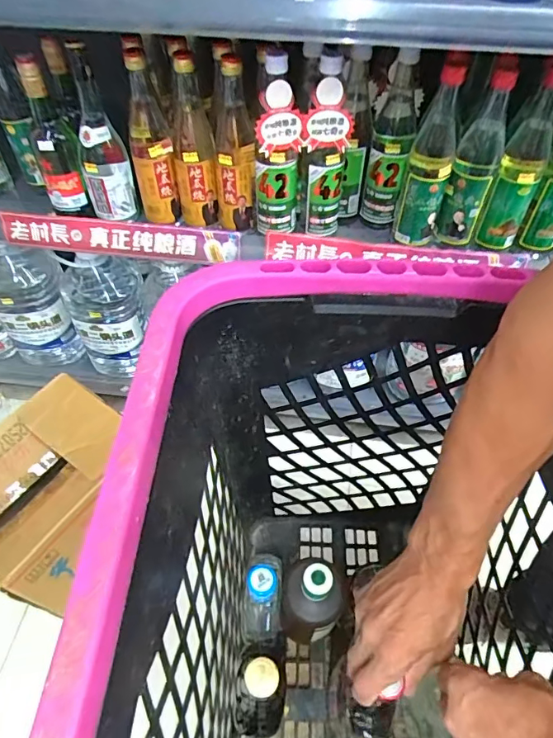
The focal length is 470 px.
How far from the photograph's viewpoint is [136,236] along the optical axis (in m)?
0.789

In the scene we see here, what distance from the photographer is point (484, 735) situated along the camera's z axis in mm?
299

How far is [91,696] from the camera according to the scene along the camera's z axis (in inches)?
8.52

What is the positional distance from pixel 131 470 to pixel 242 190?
557 mm

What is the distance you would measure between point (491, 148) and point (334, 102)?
0.222 m

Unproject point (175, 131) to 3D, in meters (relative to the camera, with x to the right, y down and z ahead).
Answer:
(-0.158, -0.370, 0.736)

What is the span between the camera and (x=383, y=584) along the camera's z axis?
391mm

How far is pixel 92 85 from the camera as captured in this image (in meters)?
0.682

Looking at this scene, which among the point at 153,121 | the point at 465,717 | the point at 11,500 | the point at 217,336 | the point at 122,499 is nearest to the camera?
the point at 122,499

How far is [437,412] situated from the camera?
992 millimetres

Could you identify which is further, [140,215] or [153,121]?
[140,215]

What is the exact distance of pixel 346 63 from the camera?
613mm

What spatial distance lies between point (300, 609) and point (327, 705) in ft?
0.562

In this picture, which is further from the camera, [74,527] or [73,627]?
[74,527]

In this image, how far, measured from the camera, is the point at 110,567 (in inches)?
9.81

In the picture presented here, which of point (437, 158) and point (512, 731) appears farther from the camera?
point (437, 158)

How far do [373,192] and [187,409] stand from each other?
52.0cm

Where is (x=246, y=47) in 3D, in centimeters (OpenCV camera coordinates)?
(-3.8, -40.2, 59.0)

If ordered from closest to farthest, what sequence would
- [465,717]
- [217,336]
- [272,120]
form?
[465,717], [217,336], [272,120]

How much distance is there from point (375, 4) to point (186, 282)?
0.398m

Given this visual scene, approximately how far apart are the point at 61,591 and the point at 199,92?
0.823 meters

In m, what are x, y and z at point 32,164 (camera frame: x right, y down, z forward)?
(-0.419, -0.351, 0.810)

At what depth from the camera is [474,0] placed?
503mm
